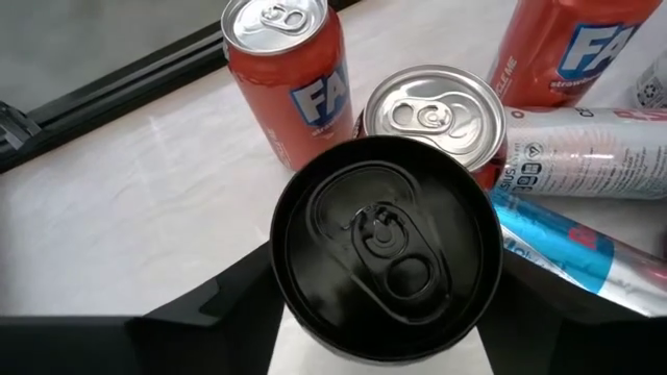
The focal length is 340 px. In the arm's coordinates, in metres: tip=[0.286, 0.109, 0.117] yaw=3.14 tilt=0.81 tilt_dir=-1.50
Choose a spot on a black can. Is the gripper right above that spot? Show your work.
Black can: at (386, 245)
Going straight down, the gripper lands at: (367, 249)
Error right in the picture ≈ 0.004 m
Error up in the picture ≈ -0.006 m
Picture right, in the arm's axes = (cos(yaw), sin(yaw)) = (cos(3.14), sin(3.14)) = (-1.000, 0.002)
Picture up, in the arm's axes = (-sin(yaw), cos(yaw)) = (-0.002, -1.000)
Move = error right · picture right + error up · picture up = 0.004 · (-1.000, 0.002) + (-0.006) · (-0.002, -1.000) = (-0.004, 0.006) m
Goal = tip + move = (0.286, 0.109) + (-0.004, 0.006) = (0.282, 0.115) m
Length of the move = √((-0.004)² + 0.006²) = 0.007 m
Lined up (within 0.02 m)? 0.007 < 0.02, so yes
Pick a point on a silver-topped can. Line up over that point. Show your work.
Silver-topped can: at (438, 108)
Going straight down, the gripper lands at: (367, 249)
Error right in the picture ≈ 0.031 m
Error up in the picture ≈ 0.058 m
Picture right, in the arm's axes = (cos(yaw), sin(yaw)) = (cos(3.14), sin(3.14)) = (-1.000, 0.002)
Picture up, in the arm's axes = (-sin(yaw), cos(yaw)) = (-0.002, -1.000)
Move = error right · picture right + error up · picture up = 0.031 · (-1.000, 0.002) + 0.058 · (-0.002, -1.000) = (-0.031, -0.058) m
Goal = tip + move = (0.286, 0.109) + (-0.031, -0.058) = (0.255, 0.051) m
Length of the move = √((-0.031)² + (-0.058)²) = 0.066 m
Already lined up (within 0.02 m)? 0.066 ≥ 0.02, so no
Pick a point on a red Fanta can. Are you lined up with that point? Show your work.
Red Fanta can: at (287, 77)
Going straight down, the gripper lands at: (367, 249)
Error right in the picture ≈ -0.037 m
Error up in the picture ≈ 0.095 m
Picture right, in the arm's axes = (cos(yaw), sin(yaw)) = (cos(3.14), sin(3.14)) = (-1.000, 0.002)
Picture up, in the arm's axes = (-sin(yaw), cos(yaw)) = (-0.002, -1.000)
Move = error right · picture right + error up · picture up = -0.037 · (-1.000, 0.002) + 0.095 · (-0.002, -1.000) = (0.037, -0.095) m
Goal = tip + move = (0.286, 0.109) + (0.037, -0.095) = (0.323, 0.014) m
Length of the move = √(0.037² + (-0.095)²) = 0.102 m
Lined up (within 0.02 m)? 0.102 ≥ 0.02, so no
